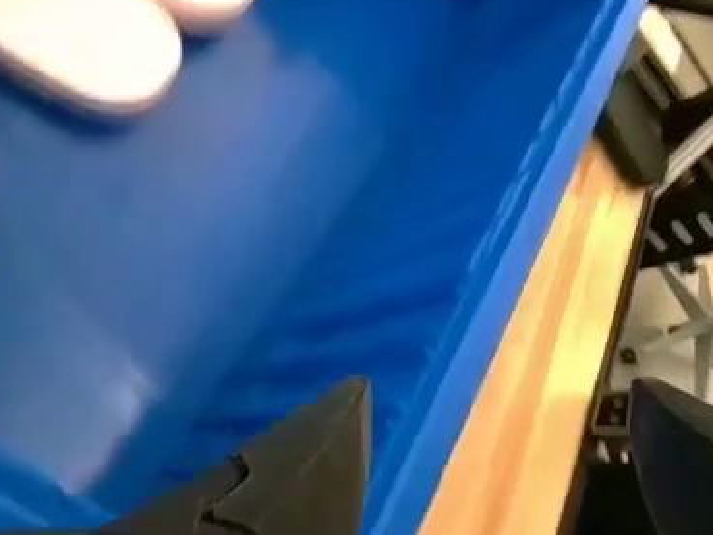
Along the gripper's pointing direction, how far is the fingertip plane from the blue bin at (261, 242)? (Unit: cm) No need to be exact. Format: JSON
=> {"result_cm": 30}
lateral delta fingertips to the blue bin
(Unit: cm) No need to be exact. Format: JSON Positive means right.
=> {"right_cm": -13}
